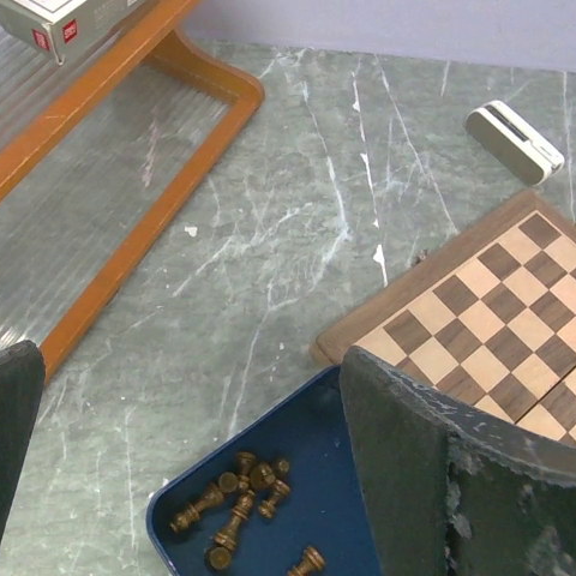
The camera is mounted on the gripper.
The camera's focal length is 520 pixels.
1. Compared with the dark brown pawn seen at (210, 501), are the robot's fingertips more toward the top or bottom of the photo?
Top
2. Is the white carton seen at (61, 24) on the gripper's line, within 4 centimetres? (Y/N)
N
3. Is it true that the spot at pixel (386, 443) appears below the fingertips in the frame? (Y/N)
Y
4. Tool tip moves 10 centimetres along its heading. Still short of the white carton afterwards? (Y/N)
Y
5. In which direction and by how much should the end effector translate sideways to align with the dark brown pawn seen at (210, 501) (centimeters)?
Right by 0.5 centimetres
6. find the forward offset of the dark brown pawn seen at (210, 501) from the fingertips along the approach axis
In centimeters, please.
Approximately 3.4 centimetres
